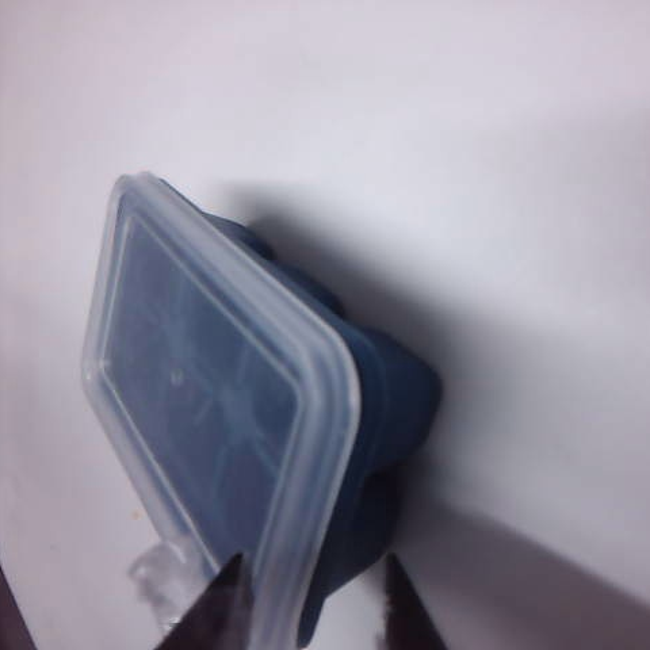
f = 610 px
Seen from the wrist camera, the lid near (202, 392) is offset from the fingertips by 1.2 inches to the left.
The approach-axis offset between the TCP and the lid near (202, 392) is 1.9 inches.
